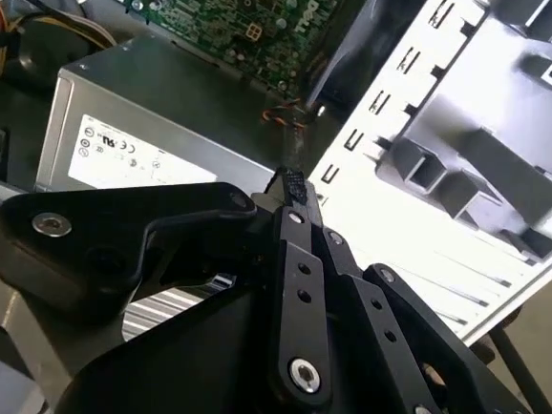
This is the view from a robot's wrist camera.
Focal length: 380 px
### Please tell me the depth of the spot at pixel (406, 381) as seen from the camera. No need to be exact. Reply in plain English.
7 cm or so.

### hey which is further back, the spot at pixel (436, 339) or the spot at pixel (209, 69)
Reply in plain English.
Farther: the spot at pixel (209, 69)

### What is the direct line distance between the spot at pixel (90, 174) and the spot at pixel (406, 381)? No need to be exact. Reply in plain English.
Approximately 21 cm.

### depth of the spot at pixel (290, 212)
No need to be exact. Reply in plain English.
The spot at pixel (290, 212) sits about 12 cm away.

### Next: the spot at pixel (326, 149) or the spot at pixel (518, 274), which is closer to the camera? Reply in plain English.
The spot at pixel (326, 149) is nearer.

### What's the straight distance from the spot at pixel (326, 149) over to the spot at pixel (209, 69)? No need to be exact. Reply in plain English.
I'd say 17 cm.

### the depth at the spot at pixel (90, 174)? No need to be exact. Reply in plain English.
22 cm, roughly.

